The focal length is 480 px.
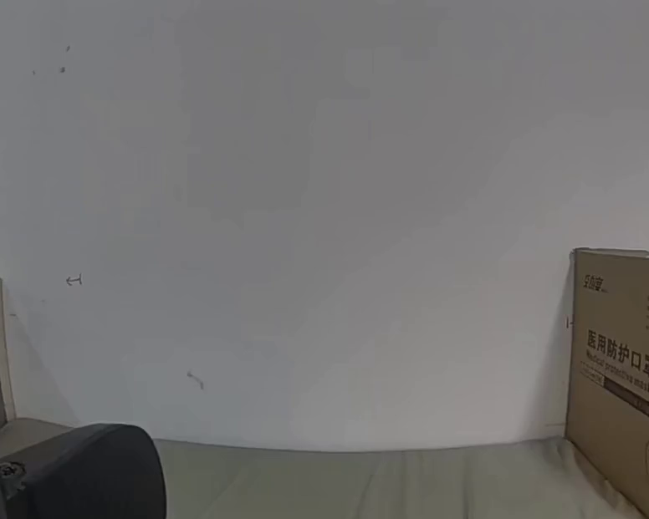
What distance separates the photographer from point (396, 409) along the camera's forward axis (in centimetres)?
110.3

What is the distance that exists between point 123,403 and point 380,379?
0.663 m

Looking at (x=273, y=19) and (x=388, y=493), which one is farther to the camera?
(x=273, y=19)

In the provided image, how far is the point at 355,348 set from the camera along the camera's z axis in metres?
1.102

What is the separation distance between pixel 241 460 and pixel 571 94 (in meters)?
1.197

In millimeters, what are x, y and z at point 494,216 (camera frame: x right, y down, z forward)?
(397, -97, 1058)

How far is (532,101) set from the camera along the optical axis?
40.51 inches

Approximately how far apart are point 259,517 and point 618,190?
1.104 m

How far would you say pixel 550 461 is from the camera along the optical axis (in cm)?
94.6

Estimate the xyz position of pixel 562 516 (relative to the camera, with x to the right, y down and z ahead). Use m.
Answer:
(0.409, 0.492, 0.726)

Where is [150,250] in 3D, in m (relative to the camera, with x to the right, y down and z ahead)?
(-0.427, -0.015, 1.124)

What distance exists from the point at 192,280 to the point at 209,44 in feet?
1.868

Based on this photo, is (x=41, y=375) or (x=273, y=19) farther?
(x=41, y=375)

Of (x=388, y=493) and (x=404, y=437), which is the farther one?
(x=404, y=437)

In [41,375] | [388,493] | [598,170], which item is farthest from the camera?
[41,375]

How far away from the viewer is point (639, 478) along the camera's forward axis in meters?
0.706

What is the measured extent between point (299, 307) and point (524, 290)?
53.5 cm

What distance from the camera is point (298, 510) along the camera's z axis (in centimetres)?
84.0

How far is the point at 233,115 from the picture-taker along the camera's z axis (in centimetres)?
108.8

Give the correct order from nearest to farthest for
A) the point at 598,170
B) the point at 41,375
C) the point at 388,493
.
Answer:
the point at 388,493 < the point at 598,170 < the point at 41,375

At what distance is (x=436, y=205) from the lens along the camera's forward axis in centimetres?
106.6

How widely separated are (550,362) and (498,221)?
1.259ft

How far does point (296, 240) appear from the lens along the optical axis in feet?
3.593
